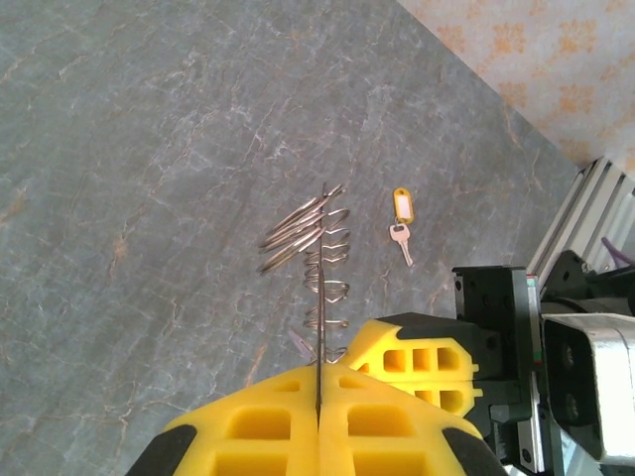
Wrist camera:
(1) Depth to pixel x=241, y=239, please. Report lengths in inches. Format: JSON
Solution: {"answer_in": 16.3}
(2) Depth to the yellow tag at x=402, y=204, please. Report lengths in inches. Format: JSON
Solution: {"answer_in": 19.1}
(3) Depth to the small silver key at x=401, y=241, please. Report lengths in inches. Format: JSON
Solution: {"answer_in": 18.5}
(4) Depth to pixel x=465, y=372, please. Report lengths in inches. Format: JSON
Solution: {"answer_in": 7.0}
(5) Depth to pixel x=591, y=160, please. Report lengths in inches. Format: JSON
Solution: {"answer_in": 25.7}
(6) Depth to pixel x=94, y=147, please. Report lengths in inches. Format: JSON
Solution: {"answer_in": 15.7}
